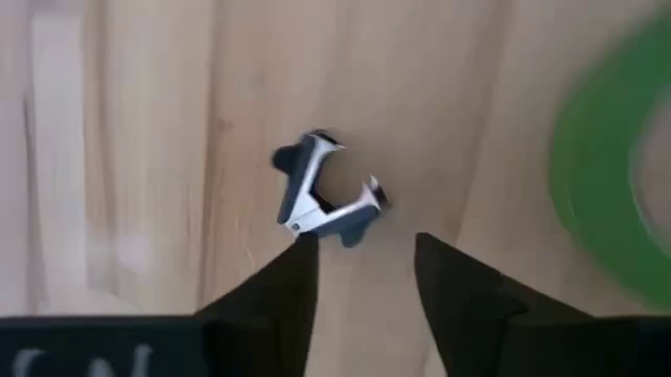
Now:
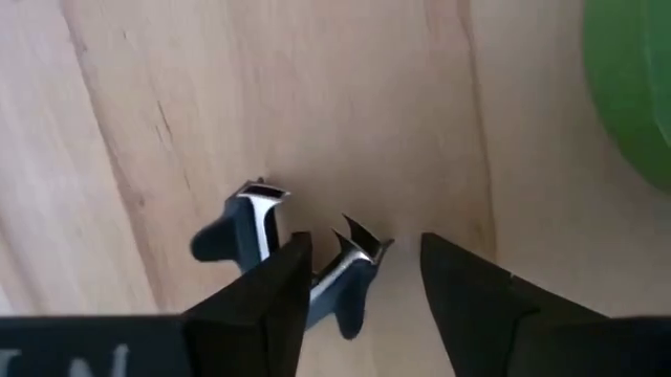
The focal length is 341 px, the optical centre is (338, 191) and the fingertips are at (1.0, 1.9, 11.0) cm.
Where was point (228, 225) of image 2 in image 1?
[297, 151]
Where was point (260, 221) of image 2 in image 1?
[316, 157]
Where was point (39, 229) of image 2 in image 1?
[131, 123]
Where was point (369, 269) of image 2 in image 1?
[375, 216]
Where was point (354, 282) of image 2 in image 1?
[361, 223]
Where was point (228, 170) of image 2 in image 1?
[296, 121]
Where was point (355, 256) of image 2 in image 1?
[371, 199]
